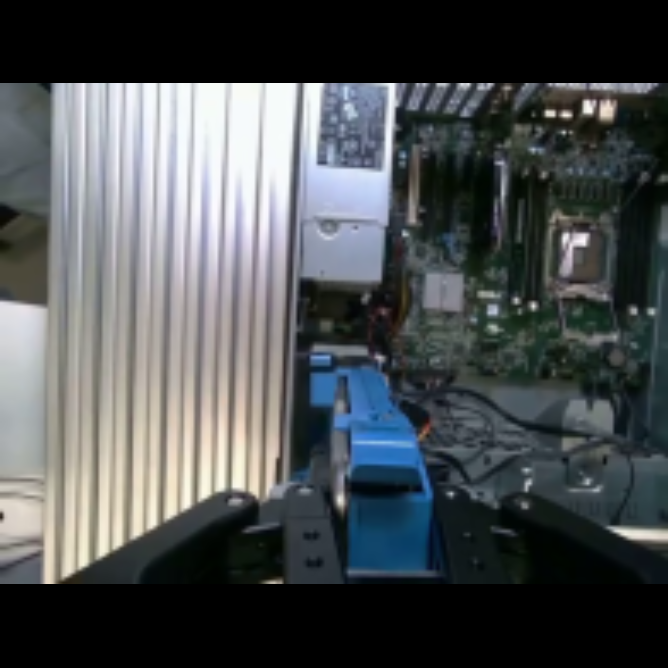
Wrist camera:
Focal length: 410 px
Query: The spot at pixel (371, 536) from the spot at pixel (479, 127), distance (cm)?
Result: 48.1 centimeters
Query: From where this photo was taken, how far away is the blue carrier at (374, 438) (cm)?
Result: 10.5 centimeters
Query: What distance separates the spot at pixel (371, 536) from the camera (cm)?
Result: 9.6 centimeters
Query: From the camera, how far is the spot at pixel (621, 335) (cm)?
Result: 46.9 centimeters
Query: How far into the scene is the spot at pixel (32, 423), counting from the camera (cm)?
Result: 53.0 centimeters
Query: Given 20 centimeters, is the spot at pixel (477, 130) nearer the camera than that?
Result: nope
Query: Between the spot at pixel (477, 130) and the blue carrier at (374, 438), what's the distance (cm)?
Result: 45.9 centimeters
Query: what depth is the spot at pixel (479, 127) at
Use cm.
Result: 45.4 centimeters
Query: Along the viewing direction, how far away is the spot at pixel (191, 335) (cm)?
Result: 48.0 centimeters
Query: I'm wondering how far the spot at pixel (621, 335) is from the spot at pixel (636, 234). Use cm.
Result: 11.6 centimeters
